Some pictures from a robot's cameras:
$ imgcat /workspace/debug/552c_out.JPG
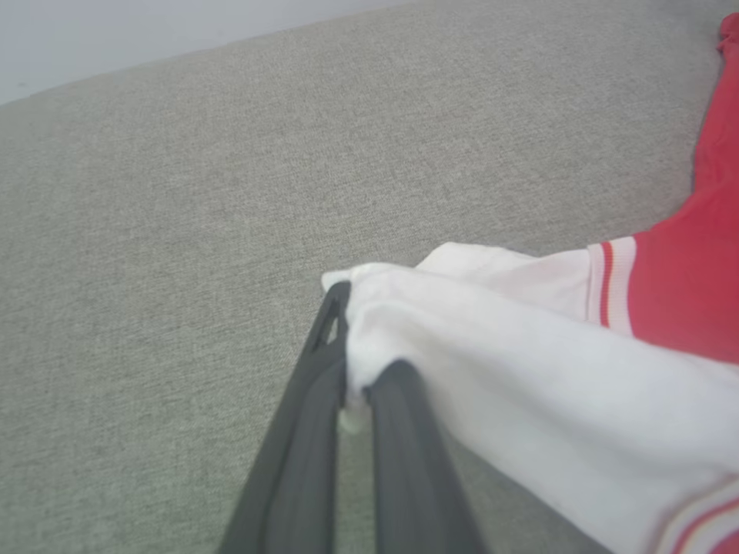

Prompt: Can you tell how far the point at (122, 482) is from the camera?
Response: 5.2 inches

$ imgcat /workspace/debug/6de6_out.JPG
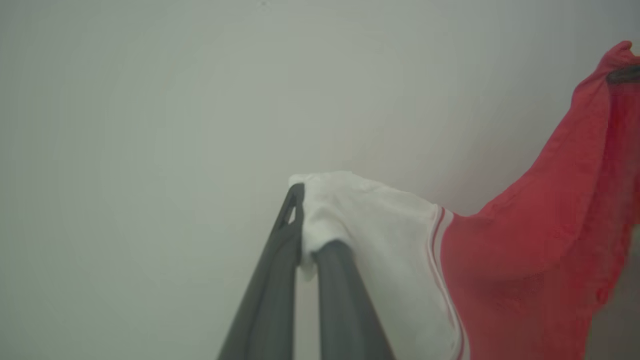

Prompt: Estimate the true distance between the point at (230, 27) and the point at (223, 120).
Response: 4.7 inches

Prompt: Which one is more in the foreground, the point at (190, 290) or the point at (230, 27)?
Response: the point at (230, 27)

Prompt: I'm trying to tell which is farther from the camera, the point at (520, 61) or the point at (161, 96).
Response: the point at (520, 61)

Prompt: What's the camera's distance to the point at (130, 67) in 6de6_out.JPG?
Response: 11.3 inches

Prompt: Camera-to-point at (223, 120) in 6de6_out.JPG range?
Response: 12.7 inches

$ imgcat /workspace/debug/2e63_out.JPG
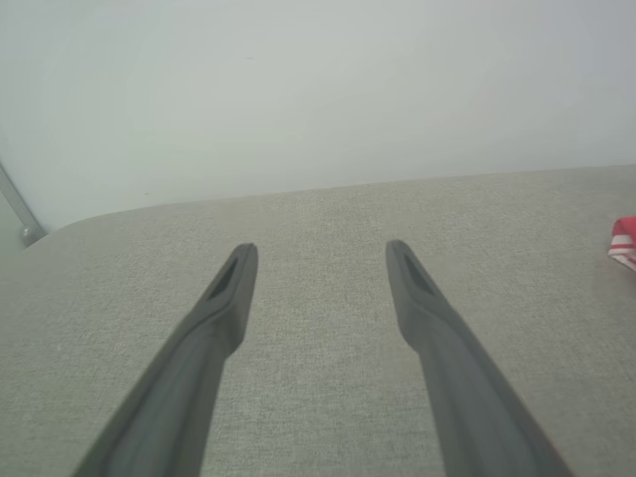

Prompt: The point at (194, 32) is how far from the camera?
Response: 20.8 inches

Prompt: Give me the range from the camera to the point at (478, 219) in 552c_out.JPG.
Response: 6.8 inches

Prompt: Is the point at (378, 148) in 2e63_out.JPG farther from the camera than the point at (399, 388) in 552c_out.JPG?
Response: yes

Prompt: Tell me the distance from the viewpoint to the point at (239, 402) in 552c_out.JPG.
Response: 5.6 inches

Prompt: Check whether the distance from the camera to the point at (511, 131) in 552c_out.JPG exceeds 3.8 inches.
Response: yes

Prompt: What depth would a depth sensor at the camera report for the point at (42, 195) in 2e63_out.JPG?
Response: 28.4 inches

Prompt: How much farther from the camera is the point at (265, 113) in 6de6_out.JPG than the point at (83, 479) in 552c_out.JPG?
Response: 8.0 inches

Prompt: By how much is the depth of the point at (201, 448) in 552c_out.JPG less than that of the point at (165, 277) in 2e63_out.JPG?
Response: 7.0 inches

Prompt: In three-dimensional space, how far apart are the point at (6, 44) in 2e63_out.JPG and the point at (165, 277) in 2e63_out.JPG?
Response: 23.3 inches

